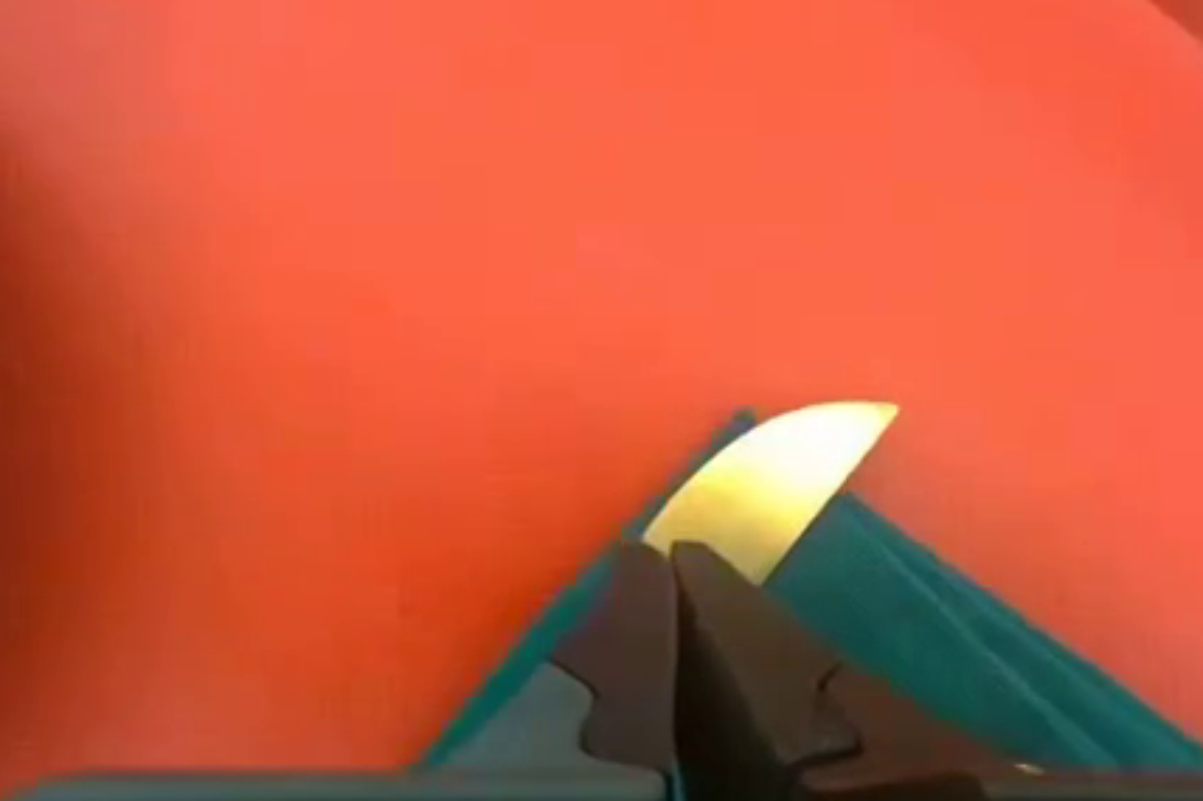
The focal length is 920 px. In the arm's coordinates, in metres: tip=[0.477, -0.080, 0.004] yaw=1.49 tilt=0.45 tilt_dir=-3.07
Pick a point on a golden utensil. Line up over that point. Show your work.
Golden utensil: pixel (779, 476)
Spot straight below the gripper: (663, 610)
Offset right in the picture ≈ 0.015 m
Offset up in the picture ≈ 0.017 m
Picture right, in the arm's axes = (cos(yaw), sin(yaw)) = (cos(1.49), sin(1.49)) = (0.081, 0.997)
Picture up, in the arm's axes = (-sin(yaw), cos(yaw)) = (-0.997, 0.081)
Move = offset right × picture right + offset up × picture up = 0.015 × (0.081, 0.997) + 0.017 × (-0.997, 0.081) = (-0.016, 0.016) m
Target = tip + move = (0.477, -0.080) + (-0.016, 0.016) = (0.461, -0.064) m
Distance to move = √((-0.016)² + 0.016²) = 0.023 m
Lined up before the move (within 0.02 m)? 0.023 ≥ 0.02, so no
